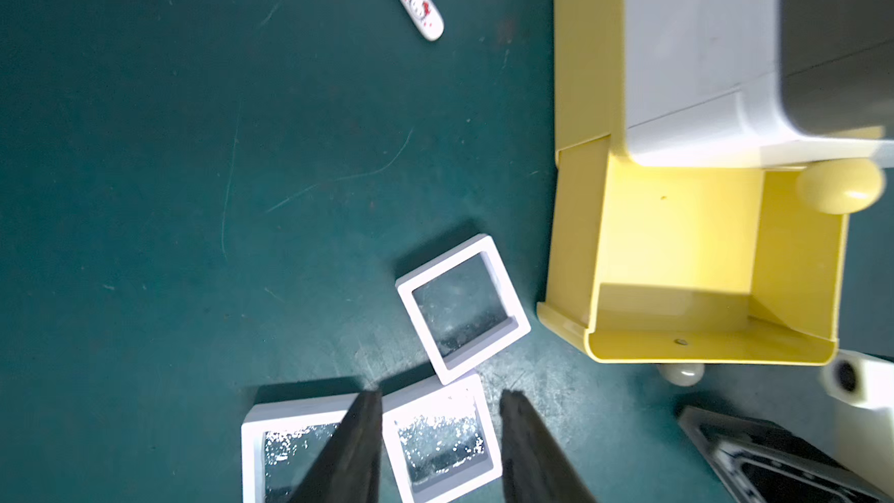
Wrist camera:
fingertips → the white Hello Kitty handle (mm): 223
